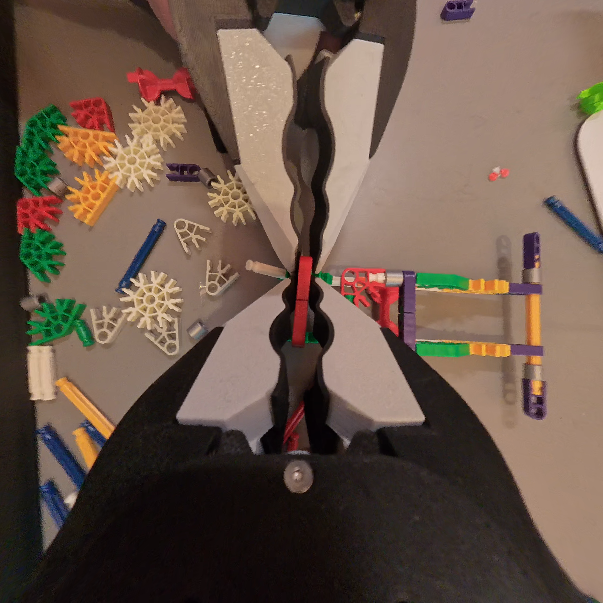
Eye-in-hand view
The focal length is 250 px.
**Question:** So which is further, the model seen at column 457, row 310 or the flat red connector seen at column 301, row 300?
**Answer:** It would be the model.

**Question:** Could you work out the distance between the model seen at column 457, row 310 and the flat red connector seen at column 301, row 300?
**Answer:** Approximately 11.9 centimeters.

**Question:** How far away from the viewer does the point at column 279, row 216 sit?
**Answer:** Around 12.1 centimeters.

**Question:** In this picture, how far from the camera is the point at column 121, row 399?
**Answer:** About 16.2 centimeters.

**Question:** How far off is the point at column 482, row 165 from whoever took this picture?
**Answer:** About 18.8 centimeters from the camera.

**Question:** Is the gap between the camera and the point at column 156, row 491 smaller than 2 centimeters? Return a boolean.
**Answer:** False

